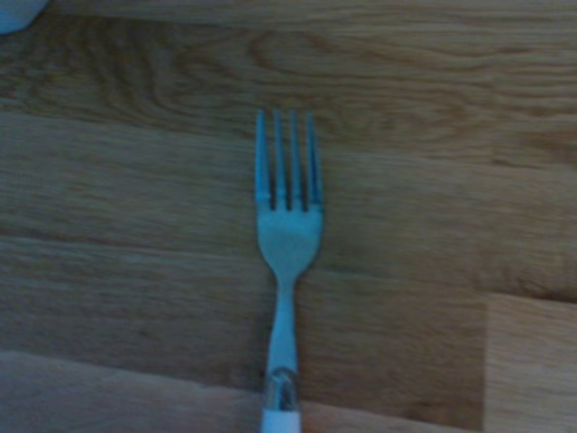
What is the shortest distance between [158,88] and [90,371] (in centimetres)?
12.8

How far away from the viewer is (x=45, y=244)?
0.792 feet

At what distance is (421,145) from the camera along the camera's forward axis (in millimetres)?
233

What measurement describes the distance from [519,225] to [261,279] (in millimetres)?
109

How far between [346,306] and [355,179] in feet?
0.179

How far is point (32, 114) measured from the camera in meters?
0.255

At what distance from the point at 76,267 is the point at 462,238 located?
0.166 m

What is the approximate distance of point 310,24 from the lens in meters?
0.250

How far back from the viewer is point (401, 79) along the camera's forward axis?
0.789 feet

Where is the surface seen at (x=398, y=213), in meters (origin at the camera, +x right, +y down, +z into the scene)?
(0.043, -0.003, 0.228)

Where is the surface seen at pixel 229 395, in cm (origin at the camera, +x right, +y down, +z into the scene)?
(-2.7, 7.1, 22.1)

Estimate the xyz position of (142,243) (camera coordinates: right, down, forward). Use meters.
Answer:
(-0.067, 0.010, 0.237)

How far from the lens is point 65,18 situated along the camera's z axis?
26.4cm

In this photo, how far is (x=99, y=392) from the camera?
8.91 inches

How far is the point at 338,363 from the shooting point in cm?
21.9

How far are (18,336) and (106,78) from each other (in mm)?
122

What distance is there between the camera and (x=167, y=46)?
25.6 centimetres
